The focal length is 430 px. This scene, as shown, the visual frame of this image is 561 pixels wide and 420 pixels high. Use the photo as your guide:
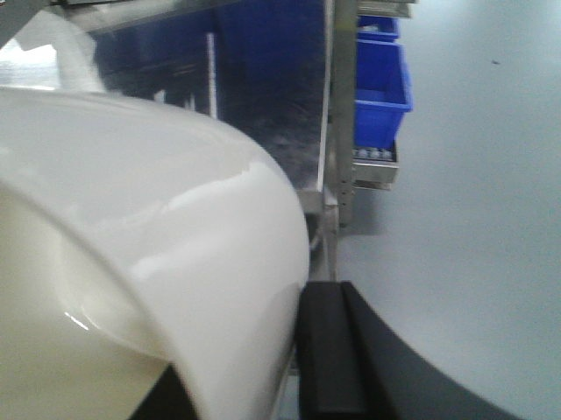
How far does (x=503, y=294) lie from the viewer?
1292 millimetres

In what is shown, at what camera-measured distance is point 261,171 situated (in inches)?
4.53

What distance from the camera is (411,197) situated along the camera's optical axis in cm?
112.2

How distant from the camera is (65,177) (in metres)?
0.074

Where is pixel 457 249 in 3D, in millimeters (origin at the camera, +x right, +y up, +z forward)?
(567, -171, 1379)

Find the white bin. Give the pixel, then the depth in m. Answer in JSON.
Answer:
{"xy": [131, 200], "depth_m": 0.076}

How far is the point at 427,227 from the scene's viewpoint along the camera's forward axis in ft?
4.550

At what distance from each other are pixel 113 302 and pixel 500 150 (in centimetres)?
130.0

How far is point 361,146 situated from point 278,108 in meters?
0.813

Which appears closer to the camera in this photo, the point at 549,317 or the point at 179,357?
the point at 179,357

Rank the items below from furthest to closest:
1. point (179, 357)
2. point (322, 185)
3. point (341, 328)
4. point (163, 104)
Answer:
point (322, 185)
point (163, 104)
point (341, 328)
point (179, 357)

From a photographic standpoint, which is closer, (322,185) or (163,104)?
(163,104)

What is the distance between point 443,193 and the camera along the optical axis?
3.818 feet

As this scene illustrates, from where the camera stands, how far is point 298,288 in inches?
4.53

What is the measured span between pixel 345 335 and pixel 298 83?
52.9 cm

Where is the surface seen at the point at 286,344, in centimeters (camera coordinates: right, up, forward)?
(0.2, -3.7, 10.9)

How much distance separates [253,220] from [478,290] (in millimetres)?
1371

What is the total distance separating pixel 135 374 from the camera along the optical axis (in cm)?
16.3
